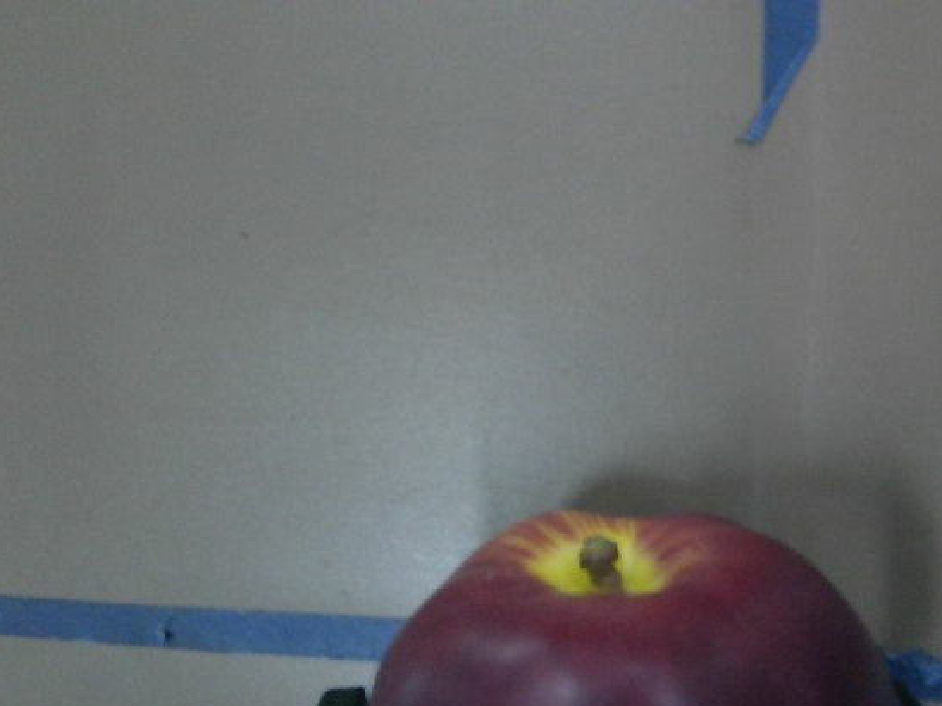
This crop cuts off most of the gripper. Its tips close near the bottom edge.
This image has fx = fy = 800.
the apple at pixel column 631, row 672 separation from fingertips ... 0.056 meters
